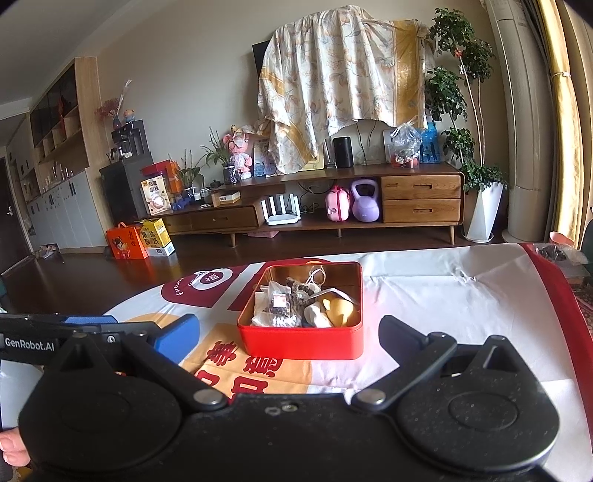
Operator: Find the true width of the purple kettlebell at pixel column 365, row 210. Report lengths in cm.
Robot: 14.1
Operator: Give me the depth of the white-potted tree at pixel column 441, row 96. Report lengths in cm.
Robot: 121.7
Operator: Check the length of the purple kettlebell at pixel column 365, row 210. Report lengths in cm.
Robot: 26.2
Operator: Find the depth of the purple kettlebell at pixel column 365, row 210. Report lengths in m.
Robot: 1.614
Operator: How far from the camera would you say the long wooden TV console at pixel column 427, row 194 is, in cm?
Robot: 144.0
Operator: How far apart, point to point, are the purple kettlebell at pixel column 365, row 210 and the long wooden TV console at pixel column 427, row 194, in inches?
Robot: 15.3
